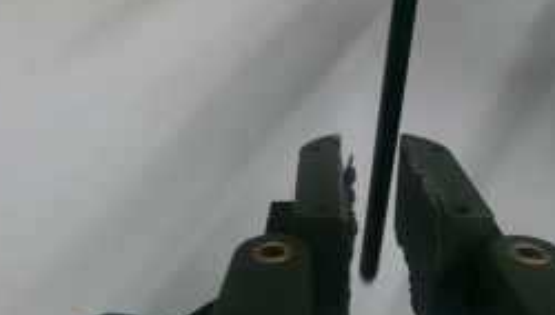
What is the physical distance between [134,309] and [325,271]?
0.368 feet

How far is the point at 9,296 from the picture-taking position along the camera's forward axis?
172 mm

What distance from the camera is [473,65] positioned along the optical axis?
23.9cm

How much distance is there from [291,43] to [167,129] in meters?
0.077

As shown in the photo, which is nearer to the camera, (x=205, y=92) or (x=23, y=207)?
(x=23, y=207)

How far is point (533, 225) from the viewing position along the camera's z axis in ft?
0.633

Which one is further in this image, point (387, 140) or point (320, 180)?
point (387, 140)

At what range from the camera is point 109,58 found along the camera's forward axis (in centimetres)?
23.0

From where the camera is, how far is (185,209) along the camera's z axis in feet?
0.627

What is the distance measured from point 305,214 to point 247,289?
19 mm

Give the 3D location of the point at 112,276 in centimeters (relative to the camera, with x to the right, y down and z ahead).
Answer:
(-5.7, 4.2, 17.7)

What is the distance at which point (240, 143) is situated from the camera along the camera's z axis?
20.8 centimetres

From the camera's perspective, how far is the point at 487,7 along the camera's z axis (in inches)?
10.38

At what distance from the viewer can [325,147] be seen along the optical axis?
0.371 ft

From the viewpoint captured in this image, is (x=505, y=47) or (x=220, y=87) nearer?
(x=220, y=87)

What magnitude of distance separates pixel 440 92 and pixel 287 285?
187 millimetres

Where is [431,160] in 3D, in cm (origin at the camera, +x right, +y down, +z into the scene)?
(3.3, 0.1, 9.9)
